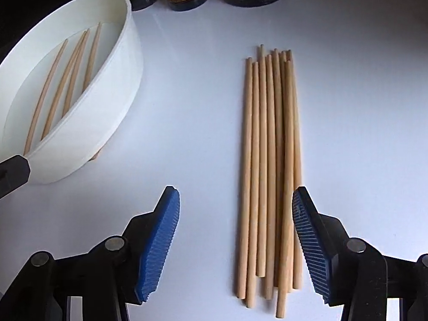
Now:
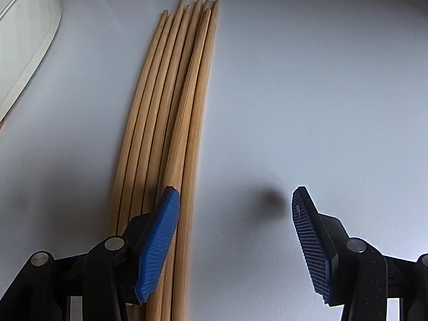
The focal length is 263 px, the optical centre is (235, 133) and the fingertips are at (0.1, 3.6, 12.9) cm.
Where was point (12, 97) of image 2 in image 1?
[114, 126]
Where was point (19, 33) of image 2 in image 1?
[124, 70]
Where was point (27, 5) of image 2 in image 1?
[127, 45]
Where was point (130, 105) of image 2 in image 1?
[234, 140]
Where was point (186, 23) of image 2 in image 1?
[271, 71]
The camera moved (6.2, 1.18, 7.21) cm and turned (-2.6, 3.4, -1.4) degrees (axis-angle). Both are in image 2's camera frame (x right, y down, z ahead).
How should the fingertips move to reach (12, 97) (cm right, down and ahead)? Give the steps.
Same point in image 1: (114, 126)
Lens distortion: too large to triangulate
Depth by eye ≈ 17.2 cm
Right of the camera ≈ -20.2 cm
Down from the camera ≈ -3.3 cm
Offset = (right, down, depth) - fingertips = (-20.2, -3.3, 17.2) - (0.1, 3.6, 12.9) = (-20.3, -6.9, 4.3) cm
Between the fingers? no
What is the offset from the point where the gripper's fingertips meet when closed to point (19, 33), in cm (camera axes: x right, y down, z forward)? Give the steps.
Same point in image 1: (124, 70)
Lens distortion: too large to triangulate
Depth by eye ≈ 15.6 cm
Right of the camera ≈ -18.5 cm
Down from the camera ≈ -8.6 cm
Offset = (right, down, depth) - fingertips = (-18.5, -8.6, 15.6) - (0.1, 3.6, 12.9) = (-18.6, -12.2, 2.7) cm
Between the fingers? no
